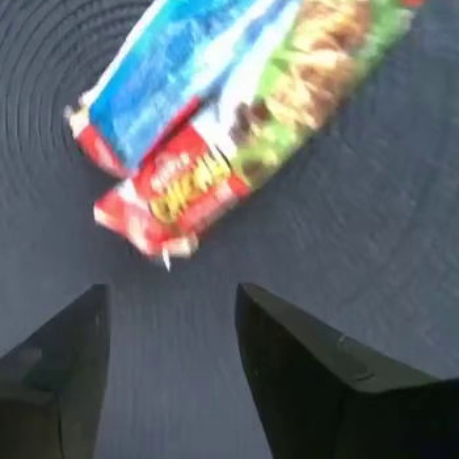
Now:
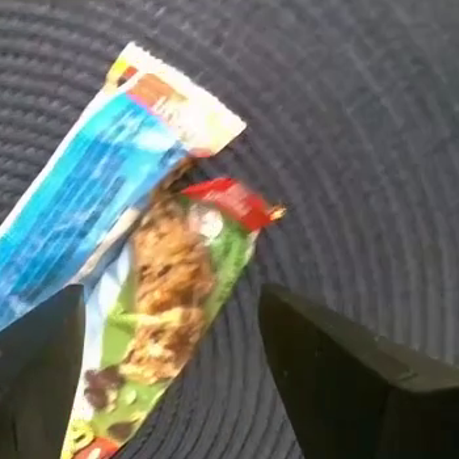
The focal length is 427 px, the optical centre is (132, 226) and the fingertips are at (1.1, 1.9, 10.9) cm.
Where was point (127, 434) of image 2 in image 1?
[261, 176]
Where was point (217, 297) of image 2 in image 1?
[373, 48]
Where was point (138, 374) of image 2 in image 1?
[284, 114]
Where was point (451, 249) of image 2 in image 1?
out of view
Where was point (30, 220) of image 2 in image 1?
out of view
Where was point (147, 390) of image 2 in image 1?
[286, 132]
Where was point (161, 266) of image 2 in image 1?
[329, 6]
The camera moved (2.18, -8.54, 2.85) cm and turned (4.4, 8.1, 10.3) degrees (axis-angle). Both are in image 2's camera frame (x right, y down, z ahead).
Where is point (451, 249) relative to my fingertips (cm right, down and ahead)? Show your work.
In image 1: out of view, so can't triangulate
Estimated depth ≈ 12.6 cm
Right of the camera ≈ 9.6 cm
Down from the camera ≈ 0.7 cm
From the fingertips = (right, down, depth) - fingertips = (9.6, 0.7, 12.6) - (1.1, 1.9, 10.9) = (8.5, -1.2, 1.7) cm
Would the fingertips close on that exact spot? no
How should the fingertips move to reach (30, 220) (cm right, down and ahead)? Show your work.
In image 1: out of view, so can't triangulate
Estimated depth ≈ 11.3 cm
Right of the camera = (x - centre x) × depth / focal length = (30 - 132) × 11.3 / 427 = -2.7 cm
Down from the camera = (y - centre y) × depth / focal length = (220 - 226) × 11.3 / 427 = -0.2 cm
From the fingertips = (right, down, depth) - fingertips = (-2.7, -0.2, 11.3) - (1.1, 1.9, 10.9) = (-3.8, -2.1, 0.4) cm
Would the fingertips close on that exact spot? maybe
